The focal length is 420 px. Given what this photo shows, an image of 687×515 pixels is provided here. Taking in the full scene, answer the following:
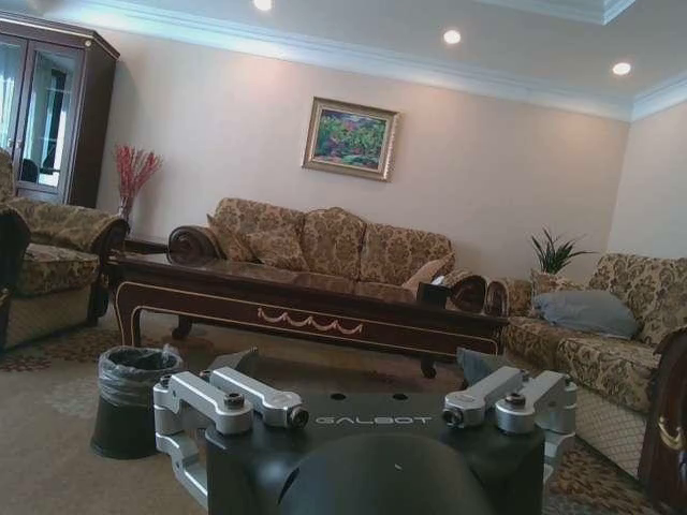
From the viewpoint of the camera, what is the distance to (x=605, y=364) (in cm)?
167.3

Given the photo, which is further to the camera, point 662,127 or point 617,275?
point 662,127

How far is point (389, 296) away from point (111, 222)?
5.381ft

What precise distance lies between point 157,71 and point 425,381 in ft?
11.43

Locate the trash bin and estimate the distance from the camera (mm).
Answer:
[129, 400], 1189 mm

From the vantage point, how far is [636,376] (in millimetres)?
1531

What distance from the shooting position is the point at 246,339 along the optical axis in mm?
2714

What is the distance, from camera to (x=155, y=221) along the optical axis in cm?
382.6

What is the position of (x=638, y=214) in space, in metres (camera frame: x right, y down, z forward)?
(2.627, -0.407, 3.649)

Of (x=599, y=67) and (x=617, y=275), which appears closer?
(x=617, y=275)

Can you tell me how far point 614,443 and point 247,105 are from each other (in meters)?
3.59

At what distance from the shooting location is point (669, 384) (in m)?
1.40

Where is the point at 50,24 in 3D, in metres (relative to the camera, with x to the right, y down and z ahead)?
(-2.256, -1.860, 3.281)

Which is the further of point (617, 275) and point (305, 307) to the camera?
point (617, 275)

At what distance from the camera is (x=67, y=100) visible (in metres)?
3.41

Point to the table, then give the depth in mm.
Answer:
[302, 299], 1802 mm

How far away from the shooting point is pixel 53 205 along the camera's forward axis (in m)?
2.37

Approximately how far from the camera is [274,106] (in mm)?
3812

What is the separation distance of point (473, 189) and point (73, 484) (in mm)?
3647
